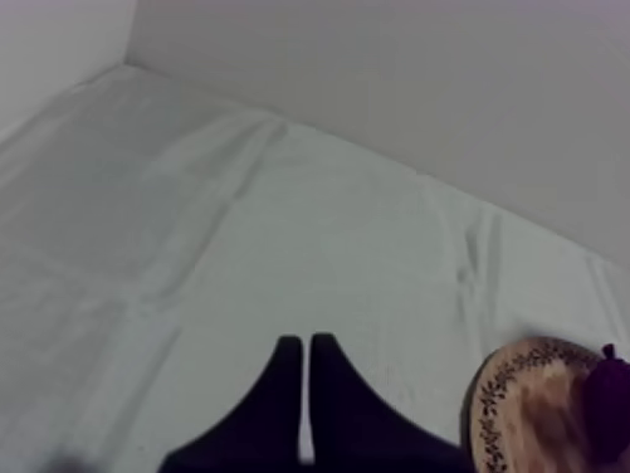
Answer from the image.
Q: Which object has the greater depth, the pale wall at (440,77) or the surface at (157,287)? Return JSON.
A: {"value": "pale wall at (440,77)"}
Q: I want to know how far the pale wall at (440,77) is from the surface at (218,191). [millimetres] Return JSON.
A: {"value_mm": 324}
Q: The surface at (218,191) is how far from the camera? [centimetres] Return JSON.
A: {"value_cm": 47.8}
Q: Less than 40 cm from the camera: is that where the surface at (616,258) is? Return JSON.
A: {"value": false}
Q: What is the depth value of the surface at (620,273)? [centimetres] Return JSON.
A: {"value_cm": 66.1}
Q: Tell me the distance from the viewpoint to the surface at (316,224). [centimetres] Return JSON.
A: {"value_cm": 48.8}
